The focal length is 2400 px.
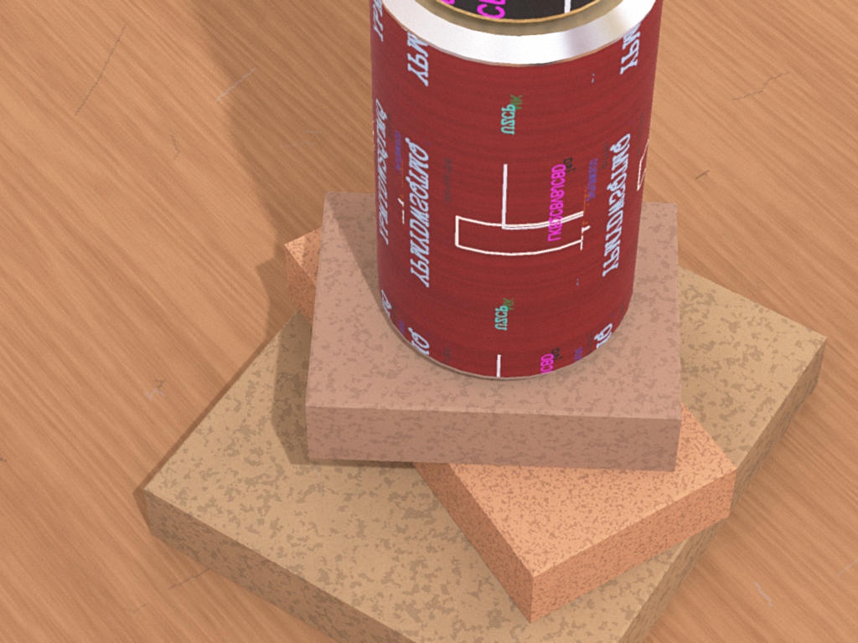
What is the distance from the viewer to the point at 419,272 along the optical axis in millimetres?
581

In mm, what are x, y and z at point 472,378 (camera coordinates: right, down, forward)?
(11, 15, 607)

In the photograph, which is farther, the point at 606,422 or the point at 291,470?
the point at 291,470

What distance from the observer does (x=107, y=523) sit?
66.8 cm

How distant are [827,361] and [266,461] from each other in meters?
0.171

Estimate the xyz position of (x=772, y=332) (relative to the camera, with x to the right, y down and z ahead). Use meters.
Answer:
(0.097, 0.003, 0.677)

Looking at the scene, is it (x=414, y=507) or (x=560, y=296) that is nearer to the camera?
(x=560, y=296)

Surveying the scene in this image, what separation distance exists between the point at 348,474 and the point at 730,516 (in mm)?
109

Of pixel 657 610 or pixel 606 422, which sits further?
pixel 657 610

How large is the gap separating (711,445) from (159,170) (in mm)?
215

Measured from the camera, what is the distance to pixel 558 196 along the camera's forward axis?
21.57 inches

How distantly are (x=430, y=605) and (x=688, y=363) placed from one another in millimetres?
106

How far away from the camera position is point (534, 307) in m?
0.579

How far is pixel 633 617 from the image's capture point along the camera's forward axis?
62.1 cm

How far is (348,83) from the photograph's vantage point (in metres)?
0.770

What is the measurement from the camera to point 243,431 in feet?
2.155

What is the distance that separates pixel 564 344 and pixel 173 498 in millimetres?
121

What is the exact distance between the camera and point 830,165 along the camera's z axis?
2.454ft

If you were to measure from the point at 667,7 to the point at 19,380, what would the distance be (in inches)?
9.80

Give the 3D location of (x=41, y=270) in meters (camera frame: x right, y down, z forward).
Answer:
(-0.117, -0.016, 0.723)

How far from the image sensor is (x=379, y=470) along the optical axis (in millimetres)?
649
